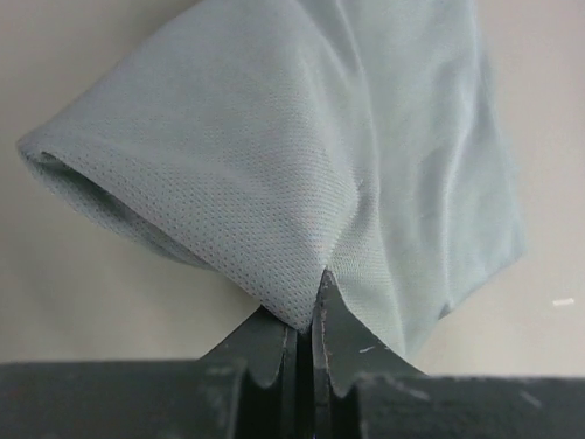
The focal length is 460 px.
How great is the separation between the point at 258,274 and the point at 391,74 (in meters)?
0.17

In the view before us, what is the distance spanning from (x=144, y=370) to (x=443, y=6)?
26.2 cm

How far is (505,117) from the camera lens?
28.0cm

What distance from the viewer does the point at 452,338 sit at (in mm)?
297

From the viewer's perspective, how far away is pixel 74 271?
217 mm

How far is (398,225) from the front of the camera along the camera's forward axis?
0.25 metres

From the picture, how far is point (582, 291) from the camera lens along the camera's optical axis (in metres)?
0.33

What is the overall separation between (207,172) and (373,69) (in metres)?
0.14

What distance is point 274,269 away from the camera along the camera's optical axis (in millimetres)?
105

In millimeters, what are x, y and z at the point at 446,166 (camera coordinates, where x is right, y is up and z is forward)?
(87, 30, 256)

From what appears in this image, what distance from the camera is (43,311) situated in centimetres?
21.6

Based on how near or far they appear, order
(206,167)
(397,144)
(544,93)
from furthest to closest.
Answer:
(544,93), (397,144), (206,167)

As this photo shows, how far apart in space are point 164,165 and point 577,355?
358 mm

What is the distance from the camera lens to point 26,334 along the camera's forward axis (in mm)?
215

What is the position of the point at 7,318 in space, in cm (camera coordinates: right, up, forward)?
(-13.1, -4.6, 21.1)

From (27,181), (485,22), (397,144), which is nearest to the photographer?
(27,181)

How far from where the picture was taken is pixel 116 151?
0.375 ft

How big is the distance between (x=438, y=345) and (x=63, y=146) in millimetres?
256

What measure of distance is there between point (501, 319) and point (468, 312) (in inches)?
1.20

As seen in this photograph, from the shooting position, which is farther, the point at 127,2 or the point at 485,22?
the point at 485,22

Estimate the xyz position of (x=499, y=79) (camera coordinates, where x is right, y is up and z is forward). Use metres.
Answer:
(0.126, 0.085, 0.274)

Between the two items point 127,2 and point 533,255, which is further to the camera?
point 533,255

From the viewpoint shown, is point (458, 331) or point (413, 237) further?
point (458, 331)
